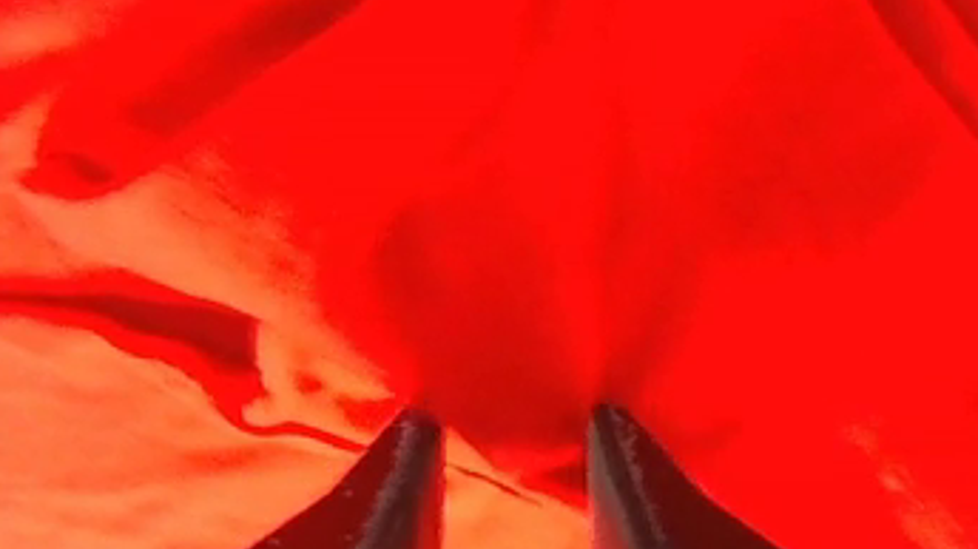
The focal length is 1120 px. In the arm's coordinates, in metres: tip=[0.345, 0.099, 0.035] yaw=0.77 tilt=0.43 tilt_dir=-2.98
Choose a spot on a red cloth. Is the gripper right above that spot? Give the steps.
Red cloth: at (828, 27)
Where the gripper would land: (529, 394)
Error right in the image ~ 0.031 m
Error up in the image ~ 0.055 m
Image right, in the arm's axes = (cos(yaw), sin(yaw)) = (cos(0.77), sin(0.77)) = (0.718, 0.696)
Image up, in the arm's axes = (-sin(yaw), cos(yaw)) = (-0.696, 0.718)
Move = error right * image right + error up * image up = 0.031 * (0.718, 0.696) + 0.055 * (-0.696, 0.718) = (-0.016, 0.061) m
New position = tip + move = (0.345, 0.099) + (-0.016, 0.061) = (0.329, 0.160) m
Distance to move = sqrt((-0.016)**2 + 0.061**2) = 0.063 m
Lined up (within 0.02 m)? 0.063 >= 0.02, so no
